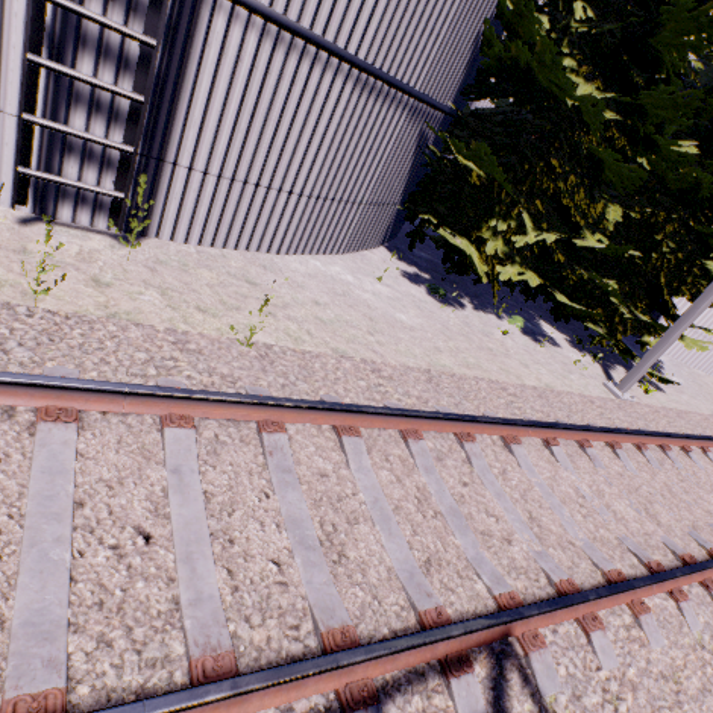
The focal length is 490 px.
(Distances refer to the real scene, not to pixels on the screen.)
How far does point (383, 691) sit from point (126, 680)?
1.42 meters

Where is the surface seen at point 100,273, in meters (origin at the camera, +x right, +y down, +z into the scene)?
(-2.66, -0.85, 5.20)

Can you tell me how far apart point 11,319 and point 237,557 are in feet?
9.00

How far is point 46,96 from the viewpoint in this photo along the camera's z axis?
16.2 feet

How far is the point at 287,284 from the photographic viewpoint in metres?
6.94

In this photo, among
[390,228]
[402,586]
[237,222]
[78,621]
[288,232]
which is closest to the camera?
[78,621]

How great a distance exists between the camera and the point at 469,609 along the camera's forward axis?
3.53m

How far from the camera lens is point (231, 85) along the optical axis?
5.61 meters

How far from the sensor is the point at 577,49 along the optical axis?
8.18 metres

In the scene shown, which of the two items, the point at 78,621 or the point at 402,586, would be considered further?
the point at 402,586

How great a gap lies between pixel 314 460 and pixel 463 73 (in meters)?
7.51

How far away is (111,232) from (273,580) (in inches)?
186

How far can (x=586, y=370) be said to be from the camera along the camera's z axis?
390 inches

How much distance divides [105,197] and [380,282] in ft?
14.5

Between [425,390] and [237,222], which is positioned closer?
[425,390]

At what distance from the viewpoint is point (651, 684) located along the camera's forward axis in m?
3.79

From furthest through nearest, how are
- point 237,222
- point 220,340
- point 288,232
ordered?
point 288,232, point 237,222, point 220,340

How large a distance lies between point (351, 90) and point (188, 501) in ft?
18.6

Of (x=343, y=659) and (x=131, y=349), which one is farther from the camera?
(x=131, y=349)

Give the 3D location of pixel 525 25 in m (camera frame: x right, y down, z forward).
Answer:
(2.71, -5.27, 7.90)

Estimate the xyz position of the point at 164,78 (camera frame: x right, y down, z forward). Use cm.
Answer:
(-199, -289, 527)

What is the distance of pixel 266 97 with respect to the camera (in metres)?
5.93

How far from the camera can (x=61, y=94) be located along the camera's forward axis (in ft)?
16.3
